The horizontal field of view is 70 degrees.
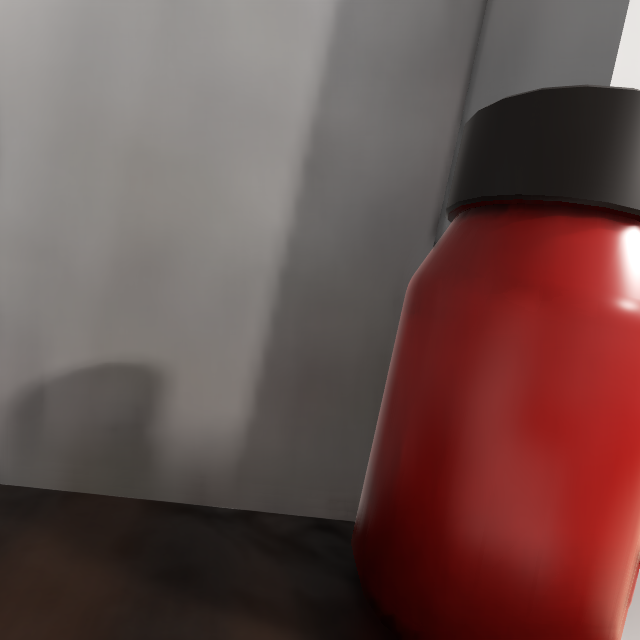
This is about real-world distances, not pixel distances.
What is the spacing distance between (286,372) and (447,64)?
10.49 inches

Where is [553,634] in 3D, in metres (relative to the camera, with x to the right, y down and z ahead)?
(0.056, 0.076, 0.109)

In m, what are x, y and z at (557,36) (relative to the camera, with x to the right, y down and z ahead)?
(0.134, -0.160, 0.255)

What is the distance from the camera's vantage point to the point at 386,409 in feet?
0.470

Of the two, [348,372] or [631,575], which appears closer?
[631,575]

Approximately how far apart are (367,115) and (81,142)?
0.200m

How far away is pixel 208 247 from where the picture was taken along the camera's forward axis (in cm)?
32.1

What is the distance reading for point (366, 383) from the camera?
354 mm

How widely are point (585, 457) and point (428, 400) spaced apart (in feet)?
0.127

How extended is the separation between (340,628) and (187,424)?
227mm

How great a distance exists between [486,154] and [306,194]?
8.50 inches

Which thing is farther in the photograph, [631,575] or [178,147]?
[178,147]

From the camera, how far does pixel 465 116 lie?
1.141ft

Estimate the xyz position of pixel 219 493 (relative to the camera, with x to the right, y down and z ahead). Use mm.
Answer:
(-75, 129, 336)

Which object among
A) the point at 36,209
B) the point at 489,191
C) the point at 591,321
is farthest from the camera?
the point at 36,209

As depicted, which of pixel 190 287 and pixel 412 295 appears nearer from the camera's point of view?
pixel 412 295

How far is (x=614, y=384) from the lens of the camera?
107 mm

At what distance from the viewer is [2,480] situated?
30.5cm

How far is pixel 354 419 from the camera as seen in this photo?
354mm

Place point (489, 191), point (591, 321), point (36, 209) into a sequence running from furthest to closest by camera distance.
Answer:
1. point (36, 209)
2. point (489, 191)
3. point (591, 321)

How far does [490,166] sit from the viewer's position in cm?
12.8

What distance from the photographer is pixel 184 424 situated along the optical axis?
32.7 centimetres

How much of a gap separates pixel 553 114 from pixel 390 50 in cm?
26.6
